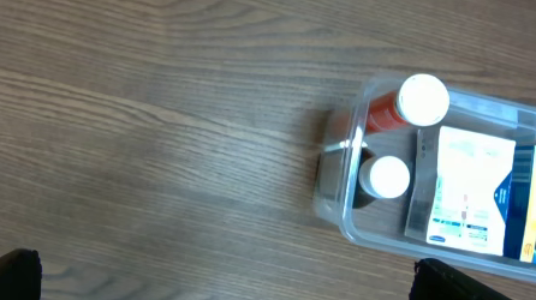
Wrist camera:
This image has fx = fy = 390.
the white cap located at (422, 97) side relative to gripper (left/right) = right
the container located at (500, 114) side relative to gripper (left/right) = right
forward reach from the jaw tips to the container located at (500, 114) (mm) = 232
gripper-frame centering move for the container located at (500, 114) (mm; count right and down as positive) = 234, 56
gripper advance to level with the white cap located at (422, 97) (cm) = 16.8
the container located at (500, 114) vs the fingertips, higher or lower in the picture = higher
